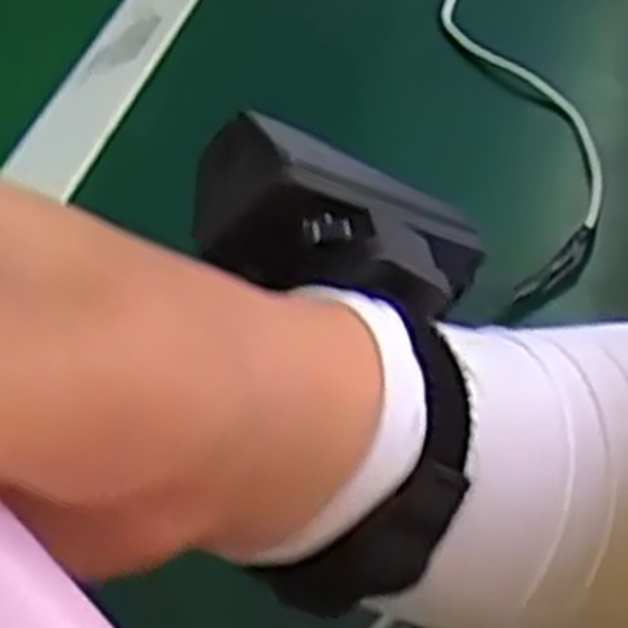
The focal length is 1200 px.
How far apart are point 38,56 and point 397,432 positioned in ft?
3.074

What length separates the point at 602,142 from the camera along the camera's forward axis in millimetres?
540

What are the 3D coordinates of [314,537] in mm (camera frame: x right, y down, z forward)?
(0, 44, 239)

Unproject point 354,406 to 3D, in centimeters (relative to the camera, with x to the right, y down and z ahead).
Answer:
(0.8, 1.7, 22.4)

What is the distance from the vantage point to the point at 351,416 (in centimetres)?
22.3

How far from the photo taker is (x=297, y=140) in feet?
0.878

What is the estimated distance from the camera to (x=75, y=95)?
0.660 meters

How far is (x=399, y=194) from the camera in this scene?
0.278 metres

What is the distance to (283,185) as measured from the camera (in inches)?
9.88

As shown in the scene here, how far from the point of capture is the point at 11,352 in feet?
0.494

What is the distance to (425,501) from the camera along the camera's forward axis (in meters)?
0.245

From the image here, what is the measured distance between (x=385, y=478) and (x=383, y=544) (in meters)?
0.019

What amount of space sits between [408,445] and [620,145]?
34.6 centimetres

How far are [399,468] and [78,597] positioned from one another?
0.266 feet

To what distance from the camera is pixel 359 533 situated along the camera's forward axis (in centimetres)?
24.6

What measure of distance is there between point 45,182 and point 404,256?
1.524 feet

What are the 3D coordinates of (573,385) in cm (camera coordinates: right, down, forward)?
(6.3, 1.7, 29.4)
